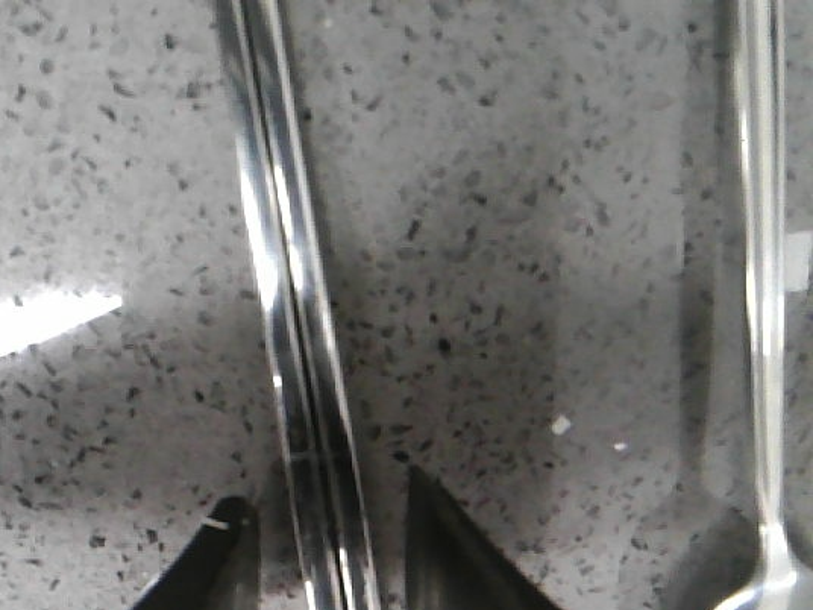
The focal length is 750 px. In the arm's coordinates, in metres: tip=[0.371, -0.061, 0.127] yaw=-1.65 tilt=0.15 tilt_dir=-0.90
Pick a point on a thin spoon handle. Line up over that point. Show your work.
Thin spoon handle: pixel (760, 67)
Going straight down, the gripper lands at: (331, 507)
Gap right in the picture: about 0.072 m
Gap up in the picture: about 0.072 m
Picture right, in the arm's axes = (cos(yaw), sin(yaw)) = (cos(-1.65), sin(-1.65)) = (-0.079, -0.997)
Picture up, in the arm's axes = (-sin(yaw), cos(yaw)) = (0.997, -0.079)
Move = gap right * picture right + gap up * picture up = 0.072 * (-0.079, -0.997) + 0.072 * (0.997, -0.079) = (0.066, -0.077) m
Target = tip + move = (0.371, -0.061) + (0.066, -0.077) = (0.437, -0.138) m
Distance to move = sqrt(0.066^2 + (-0.077)^2) = 0.101 m
Lined up before moving (within 0.02 m)? 0.101 >= 0.02, so no
